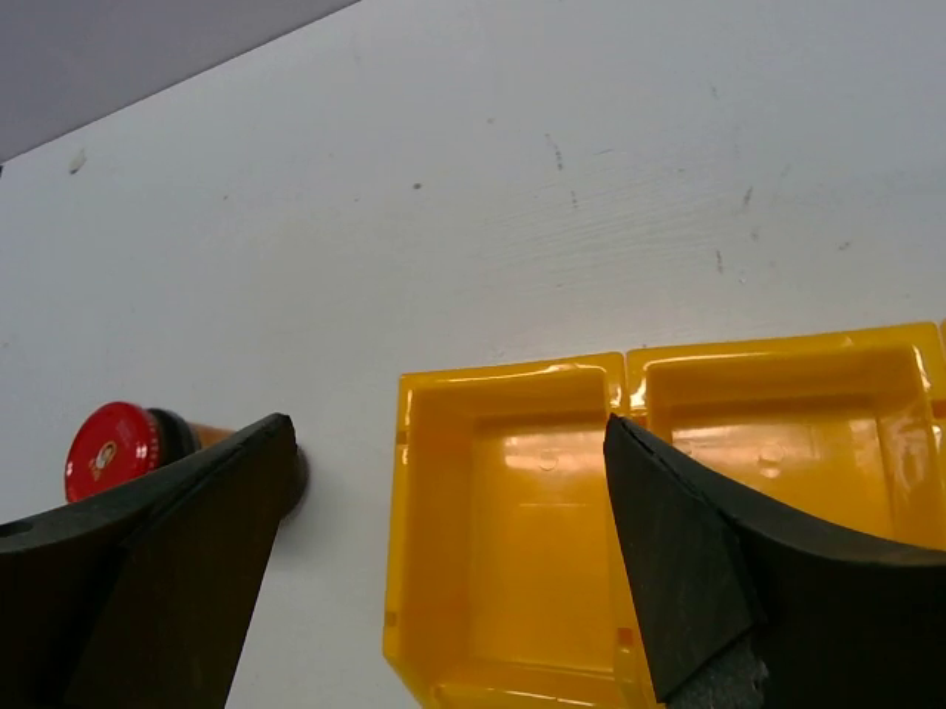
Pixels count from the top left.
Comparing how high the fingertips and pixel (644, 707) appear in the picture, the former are higher.
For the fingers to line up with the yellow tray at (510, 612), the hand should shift 27 mm right.
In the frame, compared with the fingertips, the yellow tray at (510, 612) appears lower.
